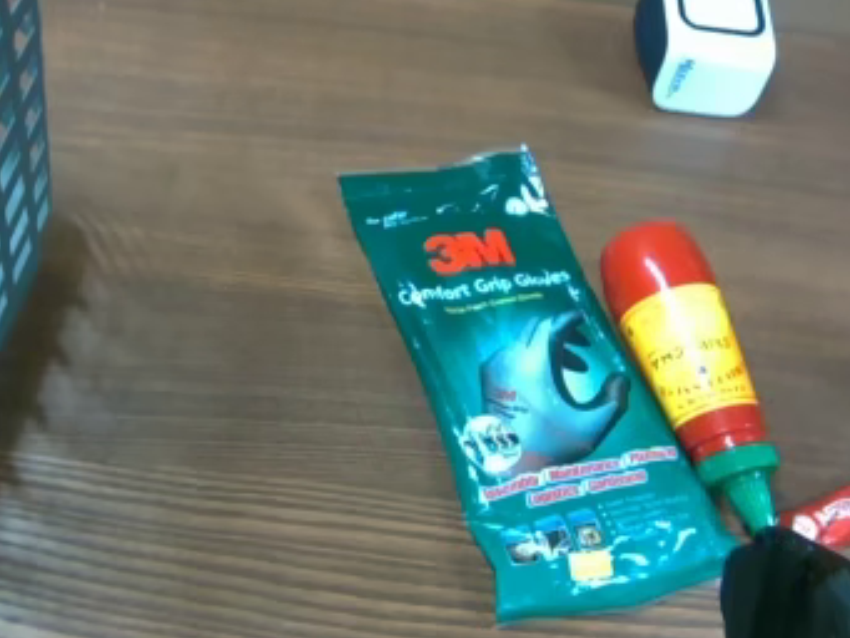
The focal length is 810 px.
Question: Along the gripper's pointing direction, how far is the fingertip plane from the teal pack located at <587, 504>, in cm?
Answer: The teal pack located at <587, 504> is 23.9 centimetres ahead.

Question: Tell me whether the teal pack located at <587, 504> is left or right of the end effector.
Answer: That's right.

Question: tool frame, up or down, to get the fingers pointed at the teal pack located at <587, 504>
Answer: To aim directly at the teal pack located at <587, 504>, the end effector must shift, in its own frame, down.

